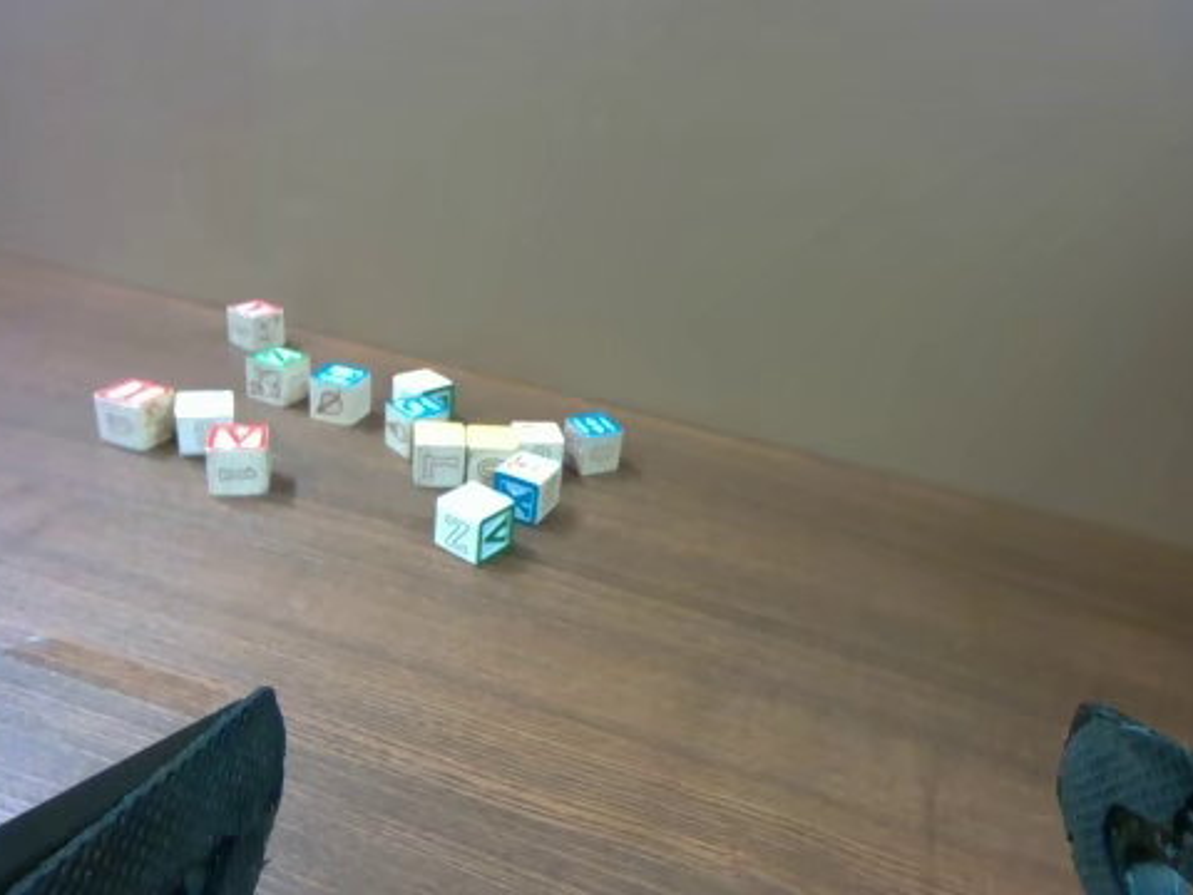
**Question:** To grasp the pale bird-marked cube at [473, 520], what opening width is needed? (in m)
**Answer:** 0.041 meters.

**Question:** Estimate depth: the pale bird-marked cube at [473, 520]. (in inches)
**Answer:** 16.5 inches.

